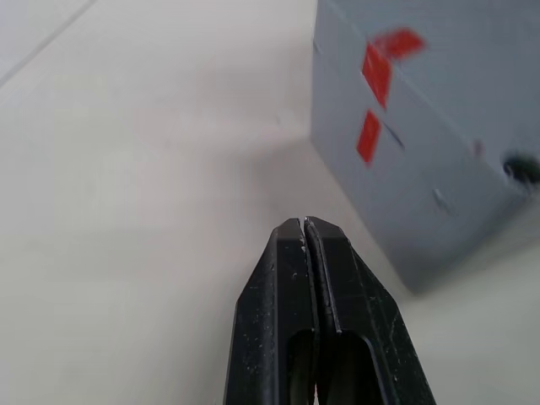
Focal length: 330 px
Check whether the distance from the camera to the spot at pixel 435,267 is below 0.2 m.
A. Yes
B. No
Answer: A
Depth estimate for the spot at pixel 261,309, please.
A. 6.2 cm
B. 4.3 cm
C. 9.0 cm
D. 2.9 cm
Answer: A
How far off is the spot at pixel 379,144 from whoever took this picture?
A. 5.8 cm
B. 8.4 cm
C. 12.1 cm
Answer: B
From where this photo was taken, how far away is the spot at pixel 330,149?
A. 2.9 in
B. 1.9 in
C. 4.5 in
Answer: C
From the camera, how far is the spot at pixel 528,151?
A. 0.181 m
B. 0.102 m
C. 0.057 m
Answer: C
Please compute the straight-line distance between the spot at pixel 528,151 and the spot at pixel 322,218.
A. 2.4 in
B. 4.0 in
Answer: A
